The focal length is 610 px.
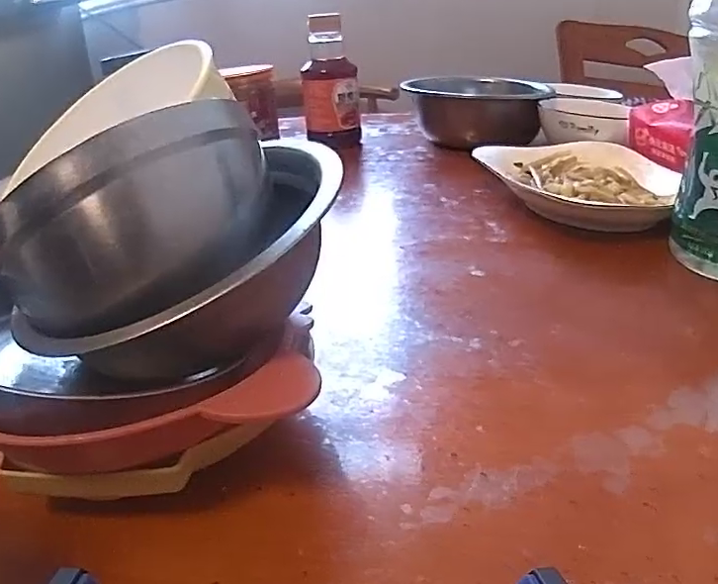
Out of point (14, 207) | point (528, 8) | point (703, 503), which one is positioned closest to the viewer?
point (14, 207)

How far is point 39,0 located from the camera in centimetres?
97.6

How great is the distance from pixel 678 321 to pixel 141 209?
0.278 metres

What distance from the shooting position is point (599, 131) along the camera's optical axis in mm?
526

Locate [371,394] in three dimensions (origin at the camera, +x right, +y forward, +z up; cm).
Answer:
(0.5, 25.9, -4.4)

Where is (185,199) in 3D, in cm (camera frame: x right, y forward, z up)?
(-5.3, 18.4, 3.0)

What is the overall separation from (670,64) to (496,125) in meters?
0.194

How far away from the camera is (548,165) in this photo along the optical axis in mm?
511

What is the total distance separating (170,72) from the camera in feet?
0.792

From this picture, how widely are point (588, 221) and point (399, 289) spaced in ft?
0.515

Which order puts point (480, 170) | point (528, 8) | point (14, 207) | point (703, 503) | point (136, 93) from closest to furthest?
point (14, 207)
point (703, 503)
point (136, 93)
point (480, 170)
point (528, 8)

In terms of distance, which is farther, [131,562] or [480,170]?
[480,170]

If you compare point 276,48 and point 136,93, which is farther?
point 276,48

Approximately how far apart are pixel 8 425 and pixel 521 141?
571 mm

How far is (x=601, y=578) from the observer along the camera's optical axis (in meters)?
0.167

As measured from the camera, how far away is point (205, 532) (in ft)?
0.632

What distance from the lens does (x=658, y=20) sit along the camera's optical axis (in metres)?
1.314

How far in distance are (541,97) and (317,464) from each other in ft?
1.636

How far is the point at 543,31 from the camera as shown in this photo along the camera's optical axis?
4.492 feet

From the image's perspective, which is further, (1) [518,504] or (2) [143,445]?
(1) [518,504]

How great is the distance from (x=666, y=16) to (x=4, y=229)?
160.5 cm

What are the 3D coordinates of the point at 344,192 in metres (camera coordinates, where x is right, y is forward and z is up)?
(-0.011, 0.518, 0.085)

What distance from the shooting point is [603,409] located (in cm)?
24.3
